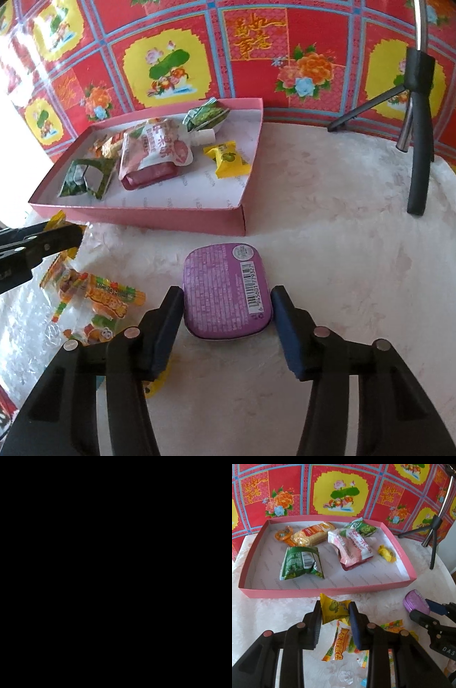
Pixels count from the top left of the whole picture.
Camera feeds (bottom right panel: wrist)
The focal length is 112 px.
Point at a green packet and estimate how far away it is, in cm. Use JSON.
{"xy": [301, 564], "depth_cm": 13.6}
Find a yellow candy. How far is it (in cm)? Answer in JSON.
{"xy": [335, 609], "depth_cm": 11.2}
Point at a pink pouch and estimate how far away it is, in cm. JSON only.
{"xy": [352, 546], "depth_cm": 17.1}
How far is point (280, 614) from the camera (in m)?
0.127
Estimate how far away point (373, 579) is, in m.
0.179
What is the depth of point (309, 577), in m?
0.163
